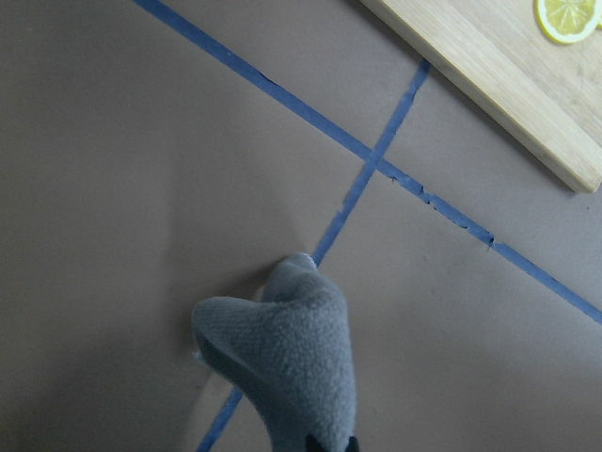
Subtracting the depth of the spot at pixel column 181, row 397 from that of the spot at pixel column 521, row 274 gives 73 mm.
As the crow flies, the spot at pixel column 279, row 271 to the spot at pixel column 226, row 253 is 39 mm.
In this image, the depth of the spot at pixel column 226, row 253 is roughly 303 mm.
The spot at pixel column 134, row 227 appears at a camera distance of 285 mm.
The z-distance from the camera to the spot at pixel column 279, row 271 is 303 mm.
